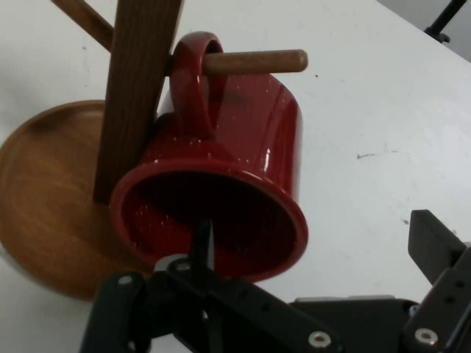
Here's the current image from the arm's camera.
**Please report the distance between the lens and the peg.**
I'd say 7.3 inches.

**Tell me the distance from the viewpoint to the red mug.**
The camera is 7.8 inches from the red mug.

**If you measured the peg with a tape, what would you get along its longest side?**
That's around 1.8 inches.

